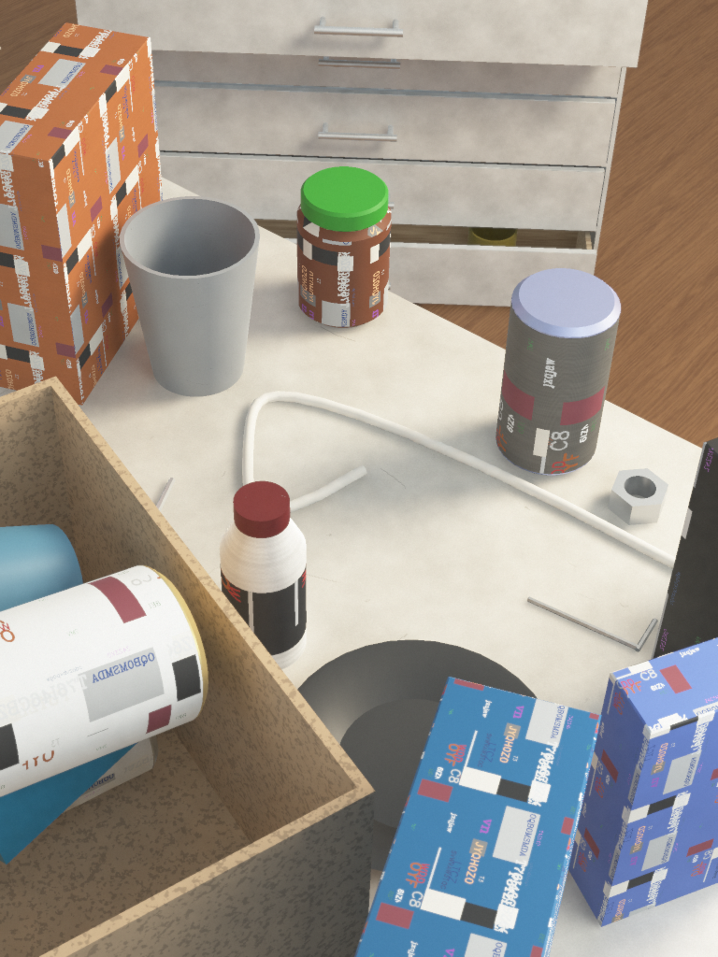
From the viewpoint of this photo, the bottle @ (266,569) is 831 millimeters away.
Checking the can @ (556,370) against the surface at (618,38), the farther from the camera turns out to be the surface at (618,38).
Looking through the camera, the jar @ (343,247) is about 1054 millimeters away.
In camera coordinates, the cup @ (193,307) has a depth of 989 millimeters.
Looking through the camera, the surface at (186,743) is about 840 millimeters away.
Relative to the camera, the surface at (355,749) sits at a depth of 847 millimeters.
Comparing the surface at (100,35) with the surface at (202,858), the nearer to the camera is the surface at (202,858).
Of the surface at (215,695) and the surface at (203,163), nearest the camera position is the surface at (215,695).
